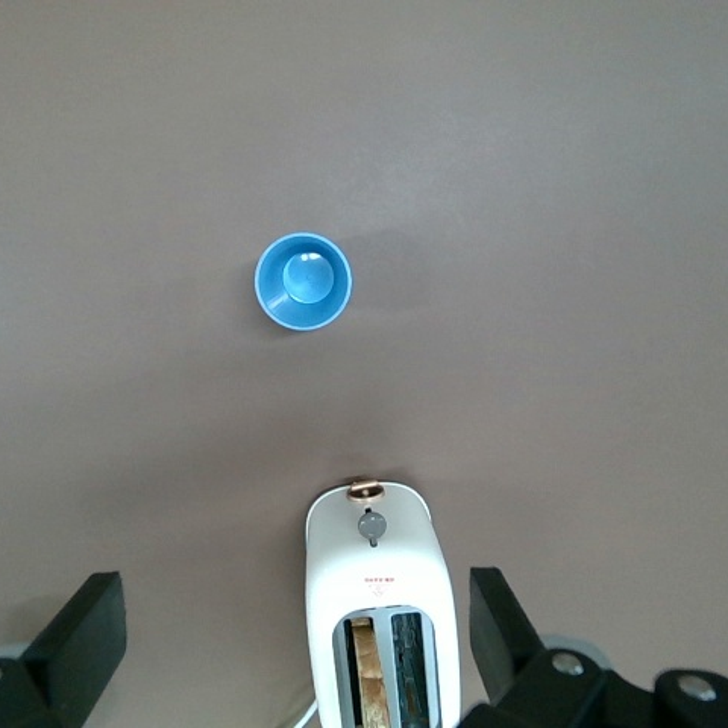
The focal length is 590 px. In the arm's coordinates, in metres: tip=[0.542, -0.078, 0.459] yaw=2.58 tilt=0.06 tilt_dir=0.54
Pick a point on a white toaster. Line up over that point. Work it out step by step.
White toaster: at (381, 607)
Where the gripper would land: (333, 349)
Gap right in the image ≈ 0.043 m
Gap up in the image ≈ -0.203 m
Image right, in the arm's axes = (cos(yaw), sin(yaw)) = (cos(2.58), sin(2.58)) = (-0.846, 0.533)
Image up, in the arm's axes = (-sin(yaw), cos(yaw)) = (-0.533, -0.846)
Move = gap right × image right + gap up × image up = 0.043 × (-0.846, 0.533) + (-0.203) × (-0.533, -0.846) = (0.072, 0.195) m
New position = tip + move = (0.542, -0.078) + (0.072, 0.195) = (0.614, 0.117) m
Distance to move = √(0.072² + 0.195²) = 0.208 m
Lined up to begin with (within 0.02 m)? 0.208 ≥ 0.02, so no
